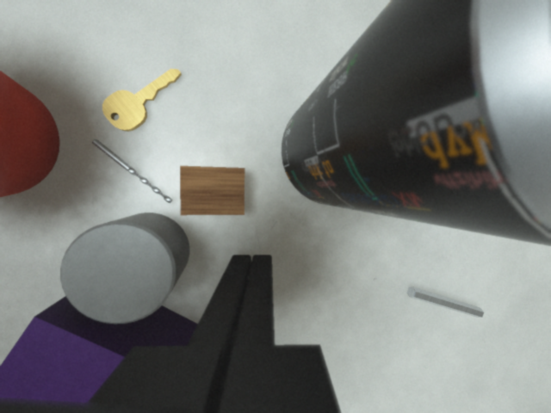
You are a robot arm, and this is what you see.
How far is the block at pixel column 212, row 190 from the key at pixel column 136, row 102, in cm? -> 6.2
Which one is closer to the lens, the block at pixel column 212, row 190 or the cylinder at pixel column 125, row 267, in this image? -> cylinder
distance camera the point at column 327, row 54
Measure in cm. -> 14.4
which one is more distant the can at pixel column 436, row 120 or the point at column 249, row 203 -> point at column 249, row 203
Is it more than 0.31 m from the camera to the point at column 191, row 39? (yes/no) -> No
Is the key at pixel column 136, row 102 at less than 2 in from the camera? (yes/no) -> No
